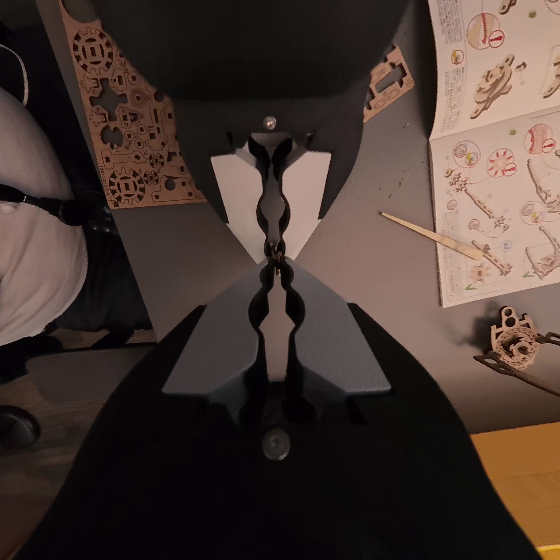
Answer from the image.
camera distance: point <93, 202> less than point <486, 35>?

no

Say which is more distant from the camera: point <412, 9> or point <520, 481>.

point <520, 481>

Let me know the depth of point <117, 89>.

around 7.4 inches

Tell me if point <57, 144> is farther away than point <17, 176>.

yes

